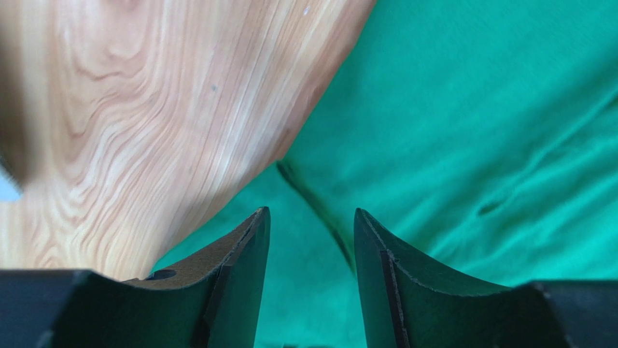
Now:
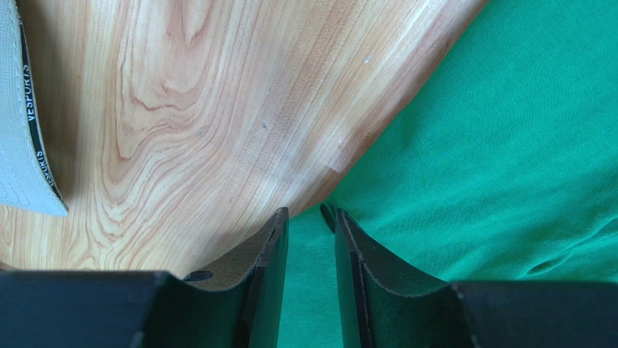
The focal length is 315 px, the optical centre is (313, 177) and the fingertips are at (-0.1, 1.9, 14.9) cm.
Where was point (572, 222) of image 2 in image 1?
[512, 158]
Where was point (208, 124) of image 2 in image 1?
[158, 90]
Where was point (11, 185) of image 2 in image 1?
out of view
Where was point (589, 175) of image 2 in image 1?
[524, 112]
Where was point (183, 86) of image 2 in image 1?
[128, 51]
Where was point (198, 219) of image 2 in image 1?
[160, 193]
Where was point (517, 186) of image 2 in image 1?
[461, 129]
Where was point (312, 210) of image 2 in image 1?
[269, 168]
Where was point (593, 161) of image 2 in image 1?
[526, 98]
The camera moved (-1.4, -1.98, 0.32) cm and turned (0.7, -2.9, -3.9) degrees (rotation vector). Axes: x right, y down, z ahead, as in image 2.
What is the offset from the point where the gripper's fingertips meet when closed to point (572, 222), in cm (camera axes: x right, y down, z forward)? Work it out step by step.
Match in image 1: (512, 158)
Lens distortion: small
Corrected for the turn = (512, 158) rotated by (-0.7, 2.9, 3.9) degrees = (536, 176)
Shift in y = 176 - 222 = -46 px
Pixels from centre = 176 - 177 = -1 px
Depth = (focal length * move down - pixels from centre * move ahead) / shift = (315 * (-1.98) - (-1) * 0.32) / (-46) = (-623.7 - (-0.32)) / (-46) = -623.38 / (-46) = 13.6 cm
Right of the camera: about 11.4 cm
Down from the camera: about 2.0 cm
Offset = (right, down, depth) - fingertips = (11.4, 2.0, 13.6) - (-0.1, 1.9, 14.9) = (11.5, 0.1, -1.3) cm
Would closing now pinch that exact spot? no
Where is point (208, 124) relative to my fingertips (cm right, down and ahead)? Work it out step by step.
Match in image 1: (158, 90)
Lens distortion: small
Corrected for the turn = (158, 90) rotated by (-0.7, 2.9, 3.9) degrees = (184, 87)
Shift in y = 87 - 124 = -37 px
Pixels from centre = 87 - 177 = -90 px
Depth = (focal length * move down - pixels from centre * move ahead) / shift = (315 * (-1.98) - (-90) * 0.32) / (-37) = (-623.7 - (-28.8)) / (-37) = -594.9 / (-37) = 16.1 cm
Right of the camera = (x - centre x) * depth / focal length = (208 - 313) * 16.1 / 315 = -5.4 cm
Down from the camera = (y - centre y) * depth / focal length = (124 - 177) * 16.1 / 315 = -2.7 cm
Offset = (right, down, depth) - fingertips = (-5.4, -2.7, 16.1) - (-0.1, 1.9, 14.9) = (-5.3, -4.6, 1.2) cm
Would closing now pinch that exact spot? no
